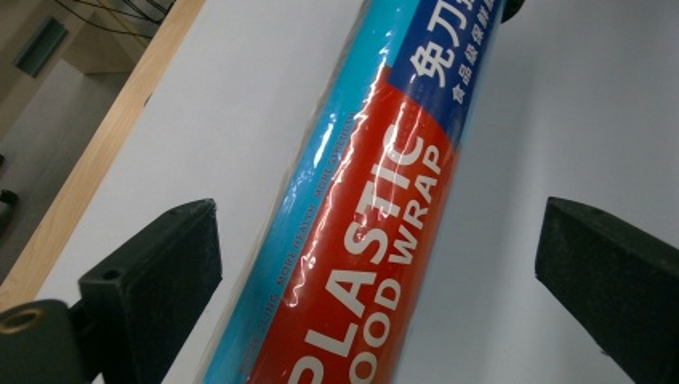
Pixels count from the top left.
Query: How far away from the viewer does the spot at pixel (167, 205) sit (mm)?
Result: about 311 mm
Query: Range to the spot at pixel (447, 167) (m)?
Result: about 0.115 m
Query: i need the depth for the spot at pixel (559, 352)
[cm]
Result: about 18.0 cm
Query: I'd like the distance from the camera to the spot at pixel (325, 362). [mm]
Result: about 94 mm
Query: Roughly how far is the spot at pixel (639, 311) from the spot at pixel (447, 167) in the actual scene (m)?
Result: about 0.062 m
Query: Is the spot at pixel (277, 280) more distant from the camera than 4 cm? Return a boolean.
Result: true
